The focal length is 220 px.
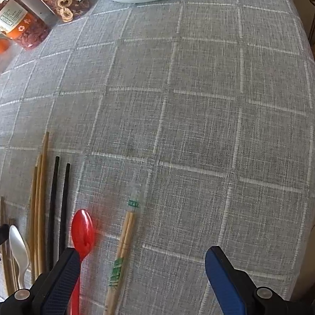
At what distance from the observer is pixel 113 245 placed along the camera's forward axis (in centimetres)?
18.3

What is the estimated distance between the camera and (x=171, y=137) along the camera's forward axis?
0.637ft

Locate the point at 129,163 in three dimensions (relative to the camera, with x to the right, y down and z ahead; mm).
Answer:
(-26, 5, 199)

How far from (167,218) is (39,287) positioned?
4.90 inches

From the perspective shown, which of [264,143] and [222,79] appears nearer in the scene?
[264,143]

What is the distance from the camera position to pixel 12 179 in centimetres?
23.5

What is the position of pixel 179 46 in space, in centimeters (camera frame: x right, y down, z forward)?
(2.5, -12.2, 21.6)

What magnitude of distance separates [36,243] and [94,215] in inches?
3.24

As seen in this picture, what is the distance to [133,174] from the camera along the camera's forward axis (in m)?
0.20

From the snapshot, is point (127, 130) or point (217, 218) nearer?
point (217, 218)

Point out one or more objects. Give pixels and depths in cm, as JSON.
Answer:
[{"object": "wrapped chopsticks", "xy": [123, 253], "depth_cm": 17.4}, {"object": "red spoon", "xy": [82, 228], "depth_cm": 18.2}]

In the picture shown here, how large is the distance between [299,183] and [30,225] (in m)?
0.27

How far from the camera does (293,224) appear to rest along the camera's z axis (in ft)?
0.49

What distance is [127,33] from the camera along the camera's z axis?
0.789 ft

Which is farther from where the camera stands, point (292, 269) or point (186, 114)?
point (186, 114)

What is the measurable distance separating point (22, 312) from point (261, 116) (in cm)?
21.0

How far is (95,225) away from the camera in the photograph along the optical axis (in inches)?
7.53

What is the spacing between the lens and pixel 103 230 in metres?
0.19
